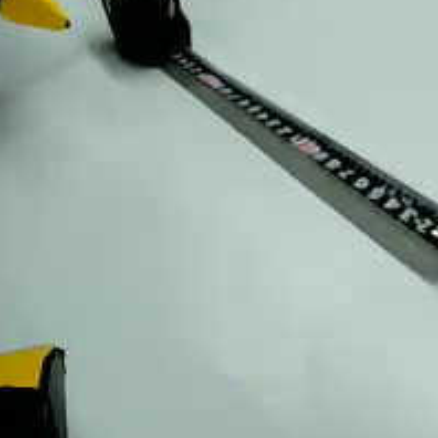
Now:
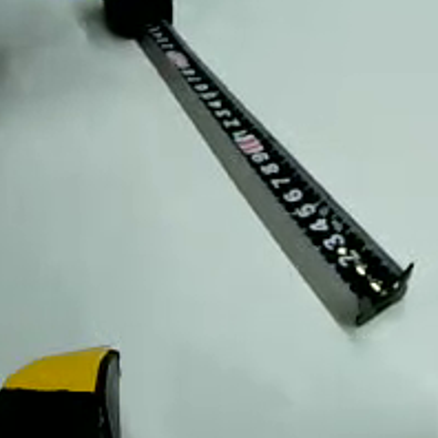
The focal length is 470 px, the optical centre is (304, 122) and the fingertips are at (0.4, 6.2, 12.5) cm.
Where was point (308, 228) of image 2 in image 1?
[384, 208]
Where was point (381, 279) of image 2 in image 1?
out of view
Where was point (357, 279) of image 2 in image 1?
[437, 241]
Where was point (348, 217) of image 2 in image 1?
[415, 193]
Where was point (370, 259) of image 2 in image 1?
out of view
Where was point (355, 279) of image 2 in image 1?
[435, 241]
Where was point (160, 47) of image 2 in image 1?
[188, 72]
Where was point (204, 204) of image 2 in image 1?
[279, 205]
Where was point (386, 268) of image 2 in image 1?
out of view
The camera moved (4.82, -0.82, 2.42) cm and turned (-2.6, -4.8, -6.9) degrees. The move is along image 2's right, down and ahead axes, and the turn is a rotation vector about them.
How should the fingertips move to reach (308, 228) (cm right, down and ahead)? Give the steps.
In image 1: (384, 208)
Lens distortion: small
Without the rotation = (384, 208) rotated by (2.6, 4.8, 6.9) degrees = (414, 199)
Parallax in x = 414 - 308 = 106 px
Pixels from centre = 414 - 304 = 110 px
Depth = (focal length · move right - pixels from centre · move ahead) / parallax = (470 · 4.82 - 110 · 2.42) / 106 = (2265.4 - 266.2) / 106 = 1999.2 / 106 = 18.9 cm
Right of the camera ≈ 0.1 cm
Down from the camera ≈ 4.4 cm
Offset = (right, down, depth) - fingertips = (0.1, 4.4, 18.9) - (0.4, 6.2, 12.5) = (-0.3, -1.8, 6.4) cm
If I closed now, would that point be between the fingertips? no
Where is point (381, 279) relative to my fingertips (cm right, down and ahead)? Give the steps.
In image 1: out of view, so can't triangulate
Depth by eye ≈ 16.6 cm
Right of the camera ≈ 2.8 cm
Down from the camera ≈ 5.9 cm
Offset = (right, down, depth) - fingertips = (2.8, 5.9, 16.6) - (0.4, 6.2, 12.5) = (2.4, -0.3, 4.1) cm
If I closed now, would that point be between the fingertips? no
